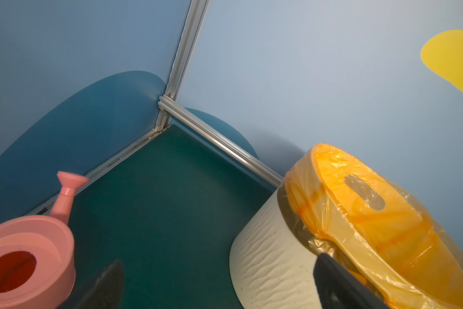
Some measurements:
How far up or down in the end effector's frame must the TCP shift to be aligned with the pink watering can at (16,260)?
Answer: down: 4.6 inches
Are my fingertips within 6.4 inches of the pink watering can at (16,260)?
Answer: no
